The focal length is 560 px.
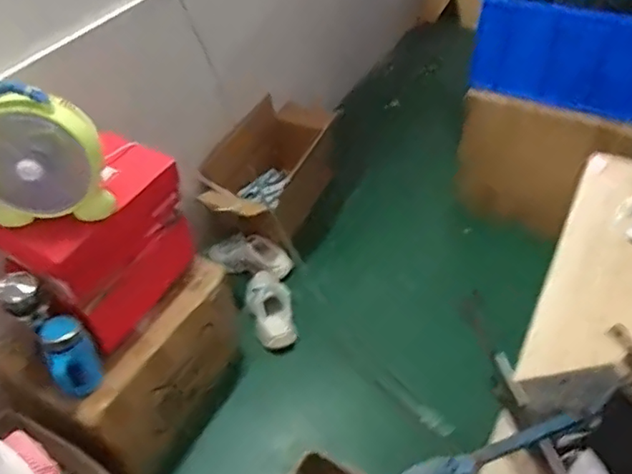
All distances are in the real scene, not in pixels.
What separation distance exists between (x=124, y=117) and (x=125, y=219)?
0.401 metres

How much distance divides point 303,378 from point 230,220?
0.461 m

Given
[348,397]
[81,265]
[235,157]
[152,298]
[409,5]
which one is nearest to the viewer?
[81,265]

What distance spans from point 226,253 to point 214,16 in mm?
620

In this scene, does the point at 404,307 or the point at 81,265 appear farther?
the point at 404,307

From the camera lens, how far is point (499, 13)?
138.3cm

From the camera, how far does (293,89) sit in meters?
1.803

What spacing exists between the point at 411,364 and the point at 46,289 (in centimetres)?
84.3

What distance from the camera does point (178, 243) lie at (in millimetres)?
1226

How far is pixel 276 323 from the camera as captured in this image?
141.4 centimetres

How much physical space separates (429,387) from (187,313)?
589 millimetres

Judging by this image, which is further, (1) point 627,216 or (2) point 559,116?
(2) point 559,116

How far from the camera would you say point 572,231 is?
71.2 centimetres

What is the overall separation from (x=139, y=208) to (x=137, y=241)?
7.2 cm

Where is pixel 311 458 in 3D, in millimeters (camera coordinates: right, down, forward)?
(-8, 360, 908)

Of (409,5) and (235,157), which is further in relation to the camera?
(409,5)

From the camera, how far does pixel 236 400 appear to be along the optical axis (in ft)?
4.348

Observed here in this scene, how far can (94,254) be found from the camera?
1.081m

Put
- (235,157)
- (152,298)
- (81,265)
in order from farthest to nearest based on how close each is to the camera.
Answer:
(235,157)
(152,298)
(81,265)

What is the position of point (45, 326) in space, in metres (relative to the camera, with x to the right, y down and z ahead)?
(-0.483, 0.161, 0.965)

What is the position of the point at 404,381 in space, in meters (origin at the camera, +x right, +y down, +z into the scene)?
(0.211, 0.345, 1.352)

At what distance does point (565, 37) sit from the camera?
139.1 cm

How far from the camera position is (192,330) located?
118.8 cm
